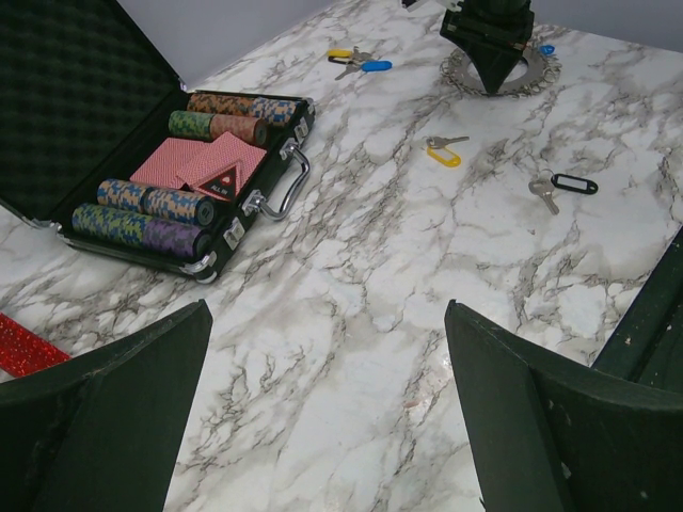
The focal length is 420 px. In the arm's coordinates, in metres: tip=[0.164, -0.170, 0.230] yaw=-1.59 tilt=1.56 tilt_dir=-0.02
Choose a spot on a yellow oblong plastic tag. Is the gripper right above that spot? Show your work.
Yellow oblong plastic tag: at (442, 155)
Where the gripper would land: (378, 464)
Offset right in the image ≈ 0.098 m
Offset up in the image ≈ 0.348 m
Image right, in the arm's axes = (cos(yaw), sin(yaw)) = (cos(-1.59), sin(-1.59)) = (-0.019, -1.000)
Image up, in the arm's axes = (-sin(yaw), cos(yaw)) = (1.000, -0.019)
Move = offset right × image right + offset up × image up = 0.098 × (-0.019, -1.000) + 0.348 × (1.000, -0.019) = (0.346, -0.105) m
Target = tip + move = (0.164, -0.170) + (0.346, -0.105) = (0.510, -0.275) m
Distance to move = √(0.346² + (-0.105)²) = 0.362 m
Lined up (within 0.02 m)? 0.362 ≥ 0.02, so no
